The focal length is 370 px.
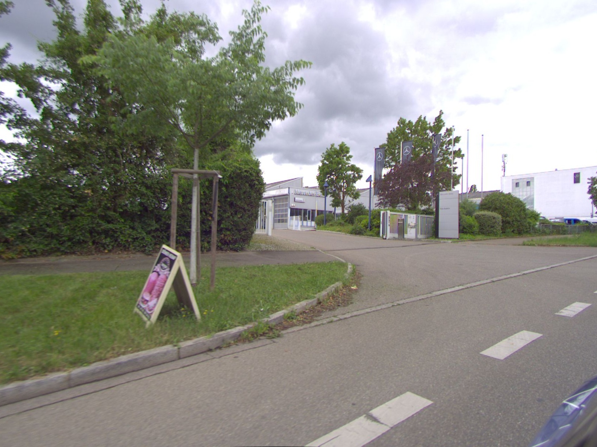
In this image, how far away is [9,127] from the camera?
8659 mm

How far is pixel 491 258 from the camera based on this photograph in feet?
47.8

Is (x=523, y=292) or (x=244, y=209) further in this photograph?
(x=244, y=209)

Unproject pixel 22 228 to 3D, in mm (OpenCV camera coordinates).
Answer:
(-6510, 102, 8380)

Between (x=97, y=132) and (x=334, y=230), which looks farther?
(x=334, y=230)

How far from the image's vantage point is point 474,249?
701 inches

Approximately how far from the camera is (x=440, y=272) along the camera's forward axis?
33.8 ft

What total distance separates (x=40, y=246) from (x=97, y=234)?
4.56ft

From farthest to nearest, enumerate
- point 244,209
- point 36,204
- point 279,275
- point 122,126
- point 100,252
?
point 244,209, point 100,252, point 36,204, point 279,275, point 122,126

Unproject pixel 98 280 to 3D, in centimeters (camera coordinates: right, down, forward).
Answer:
(-328, 90, 592)

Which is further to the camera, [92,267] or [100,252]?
[100,252]

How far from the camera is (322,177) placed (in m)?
33.3

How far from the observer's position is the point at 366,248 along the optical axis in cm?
1713

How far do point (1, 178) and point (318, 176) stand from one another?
26.1 meters

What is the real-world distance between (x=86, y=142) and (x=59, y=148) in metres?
0.64

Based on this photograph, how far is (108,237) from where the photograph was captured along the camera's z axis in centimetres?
988

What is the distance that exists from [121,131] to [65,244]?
4.81 meters

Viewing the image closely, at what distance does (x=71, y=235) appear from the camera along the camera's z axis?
9115 mm

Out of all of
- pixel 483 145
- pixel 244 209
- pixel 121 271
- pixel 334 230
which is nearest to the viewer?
pixel 121 271

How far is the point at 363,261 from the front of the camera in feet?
40.8

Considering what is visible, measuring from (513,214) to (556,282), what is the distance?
867 inches

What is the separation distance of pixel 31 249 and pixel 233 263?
482 cm

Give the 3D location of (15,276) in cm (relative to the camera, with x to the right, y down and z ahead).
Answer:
(-458, 83, 575)
